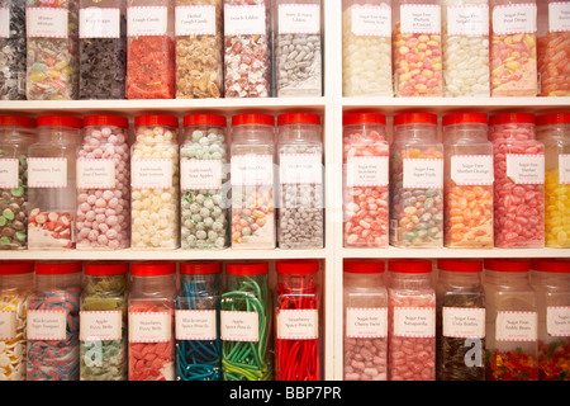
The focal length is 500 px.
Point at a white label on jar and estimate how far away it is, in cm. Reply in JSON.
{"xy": [366, 322], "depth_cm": 105.5}
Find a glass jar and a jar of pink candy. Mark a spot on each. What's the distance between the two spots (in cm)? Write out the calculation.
Glass jar: at (53, 183), depth: about 106.0 cm
Jar of pink candy: at (365, 180), depth: about 105.0 cm
Offset across the image: about 65.3 cm
Depth offset = 106.0 - 105.0 = 1.0 cm
Total distance = sqrt(offset across the image^2 + depth offset^2) = sqrt(65.3^2 + 1.0^2) = 65.3 cm
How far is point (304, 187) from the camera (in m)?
1.056
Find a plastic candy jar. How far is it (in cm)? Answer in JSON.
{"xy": [104, 184], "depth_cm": 104.7}
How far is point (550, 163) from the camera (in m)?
1.074
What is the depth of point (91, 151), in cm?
106.1
